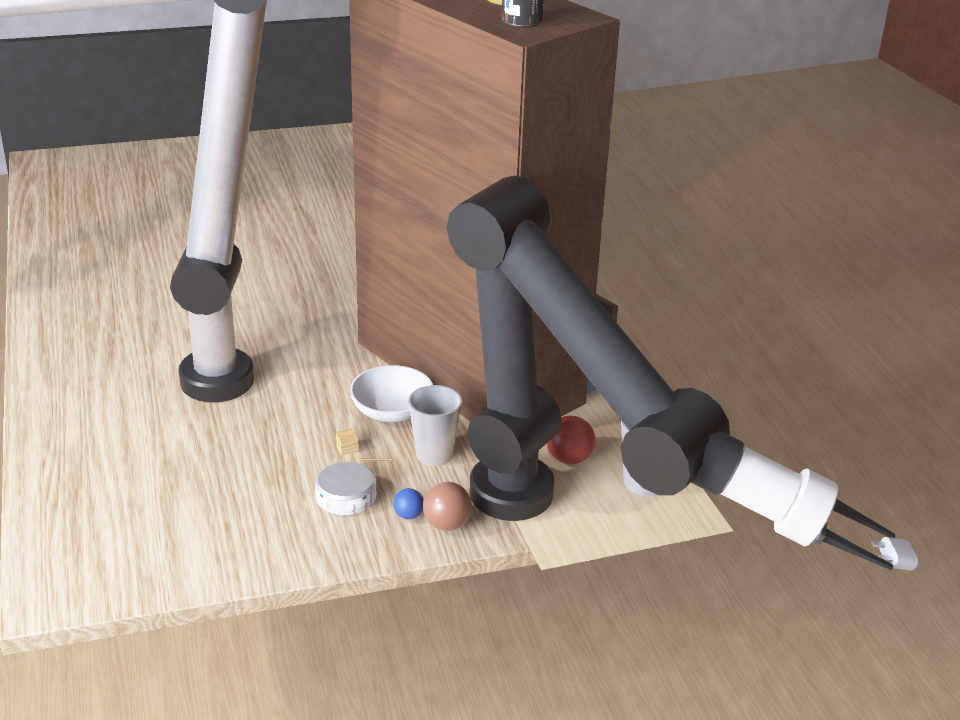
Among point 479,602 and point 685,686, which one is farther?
point 479,602

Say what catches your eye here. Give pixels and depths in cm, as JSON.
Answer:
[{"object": "cube", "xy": [347, 442], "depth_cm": 197.2}]

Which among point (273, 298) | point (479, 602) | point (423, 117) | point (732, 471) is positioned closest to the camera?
point (732, 471)

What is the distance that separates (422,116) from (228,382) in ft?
1.705

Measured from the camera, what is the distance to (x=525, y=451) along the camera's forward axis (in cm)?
179.8

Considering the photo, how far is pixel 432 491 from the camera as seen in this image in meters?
1.825

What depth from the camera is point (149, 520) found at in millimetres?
1849

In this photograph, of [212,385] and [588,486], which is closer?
[588,486]

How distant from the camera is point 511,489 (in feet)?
6.119

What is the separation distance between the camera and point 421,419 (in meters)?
1.913

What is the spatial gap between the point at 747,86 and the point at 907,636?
9.433 feet

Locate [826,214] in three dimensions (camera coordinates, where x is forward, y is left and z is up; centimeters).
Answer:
(423.2, -108.8, 45.7)

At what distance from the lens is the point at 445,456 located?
1961 millimetres

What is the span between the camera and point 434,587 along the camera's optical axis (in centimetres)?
278.2

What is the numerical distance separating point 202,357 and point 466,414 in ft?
1.357

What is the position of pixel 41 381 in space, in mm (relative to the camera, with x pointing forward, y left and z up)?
(2117, 689, -34)

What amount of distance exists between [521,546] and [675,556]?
3.701ft

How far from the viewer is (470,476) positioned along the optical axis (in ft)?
6.227
